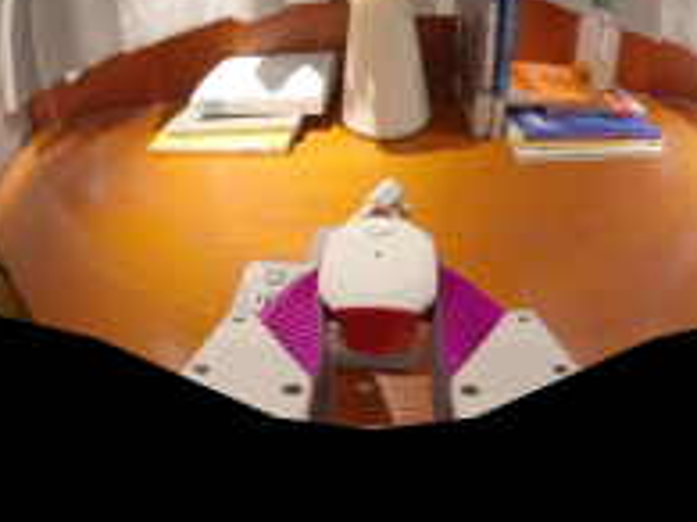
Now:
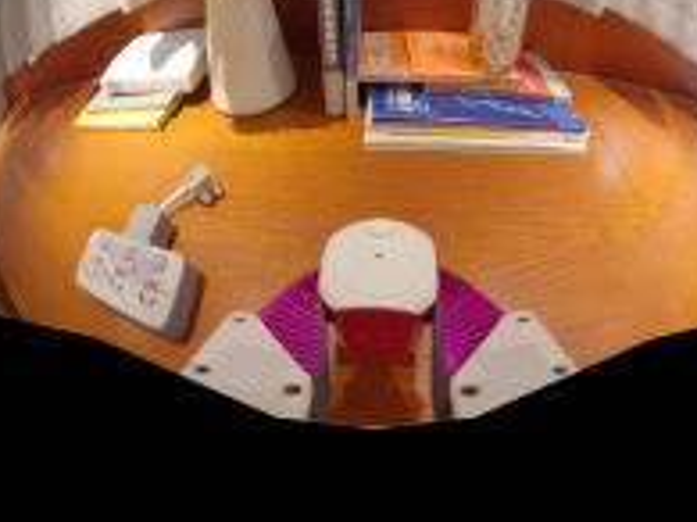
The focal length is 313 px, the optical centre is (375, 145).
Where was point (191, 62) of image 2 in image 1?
[319, 84]
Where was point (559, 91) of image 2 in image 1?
[636, 107]
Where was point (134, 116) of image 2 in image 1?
[247, 138]
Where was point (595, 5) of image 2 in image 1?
[658, 35]
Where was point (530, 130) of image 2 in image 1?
[628, 139]
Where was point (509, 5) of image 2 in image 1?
[607, 38]
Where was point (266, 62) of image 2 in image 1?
[414, 86]
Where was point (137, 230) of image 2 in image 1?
hidden
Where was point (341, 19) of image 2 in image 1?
[499, 47]
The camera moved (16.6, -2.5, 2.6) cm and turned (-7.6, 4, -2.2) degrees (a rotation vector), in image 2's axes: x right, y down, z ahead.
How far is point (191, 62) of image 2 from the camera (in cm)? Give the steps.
Same point in image 1: (319, 84)
Lens distortion: too large to triangulate
Depth ≈ 39.1 cm
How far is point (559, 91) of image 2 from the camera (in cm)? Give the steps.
Same point in image 1: (636, 107)
Lens distortion: too large to triangulate
Depth ≈ 38.4 cm
